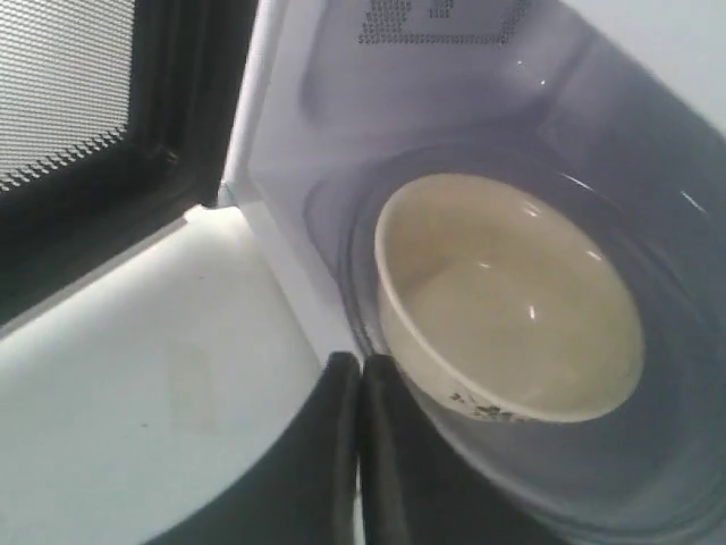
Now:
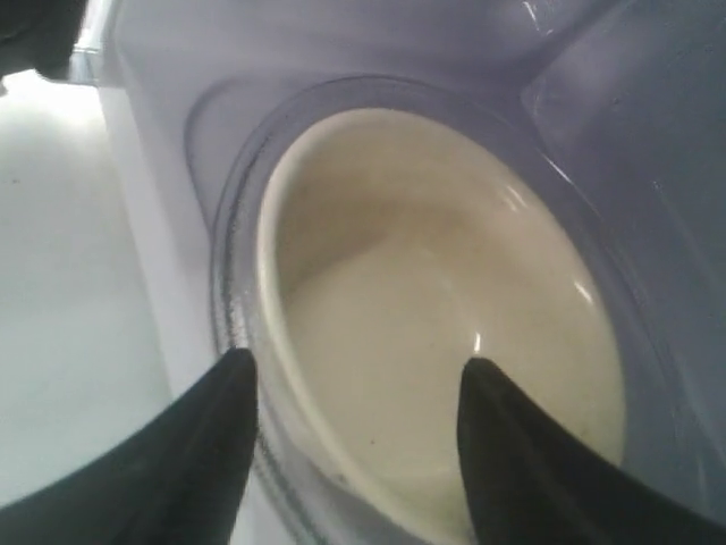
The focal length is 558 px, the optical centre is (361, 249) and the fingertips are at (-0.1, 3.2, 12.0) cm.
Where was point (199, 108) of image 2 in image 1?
[308, 202]
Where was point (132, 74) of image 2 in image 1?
[263, 190]
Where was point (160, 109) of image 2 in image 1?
[286, 208]
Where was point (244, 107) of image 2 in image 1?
[336, 194]
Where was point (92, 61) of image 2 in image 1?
[231, 190]
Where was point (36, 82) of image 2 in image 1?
[202, 212]
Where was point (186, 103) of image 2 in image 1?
[300, 201]
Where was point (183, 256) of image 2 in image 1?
[323, 297]
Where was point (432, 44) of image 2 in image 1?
[457, 114]
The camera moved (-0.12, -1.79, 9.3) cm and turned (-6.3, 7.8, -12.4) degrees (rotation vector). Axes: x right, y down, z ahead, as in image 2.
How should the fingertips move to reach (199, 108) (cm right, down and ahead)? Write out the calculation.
Same point in image 1: (308, 202)
Lens distortion: small
With the camera's turn undone = (308, 202) rotated by (6.3, -7.8, 12.4) degrees = (248, 119)
Disparity in x = 248 - 199 = 49 px
Pixels from centre = 248 - 361 = -113 px
Depth = (focal length * move right - pixels from centre * move ahead) / disparity = (558 * (-0.12) - (-113) * 9.3) / 49 = (-66.96 - (-1050.9)) / 49 = 983.94 / 49 = 20.1 cm
Right of the camera = (x - centre x) * depth / focal length = (199 - 361) * 20.1 / 558 = -5.8 cm
Down from the camera = (y - centre y) * depth / focal length = (108 - 249) * 20.1 / 558 = -5.1 cm
Offset = (right, down, depth) - fingertips = (-5.8, -5.1, 20.1) - (-0.1, 3.2, 12.0) = (-5.7, -8.3, 8.1) cm
Between the fingers? no
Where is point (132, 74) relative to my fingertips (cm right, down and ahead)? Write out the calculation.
Same point in image 1: (263, 190)
Lens distortion: small
With the camera's turn undone = (263, 190) rotated by (6.3, -7.8, 12.4) degrees = (203, 95)
Disparity in x = 203 - 132 = 71 px
Pixels from centre = 203 - 361 = -158 px
Depth = (focal length * move right - pixels from centre * move ahead) / disparity = (558 * (-0.12) - (-158) * 9.3) / 71 = (-66.96 - (-1469.4)) / 71 = 1402.44 / 71 = 19.8 cm
Right of the camera = (x - centre x) * depth / focal length = (132 - 361) * 19.8 / 558 = -8.1 cm
Down from the camera = (y - centre y) * depth / focal length = (74 - 249) * 19.8 / 558 = -6.2 cm
Offset = (right, down, depth) - fingertips = (-8.1, -6.2, 19.8) - (-0.1, 3.2, 12.0) = (-8.0, -9.4, 7.8) cm
Between the fingers? no
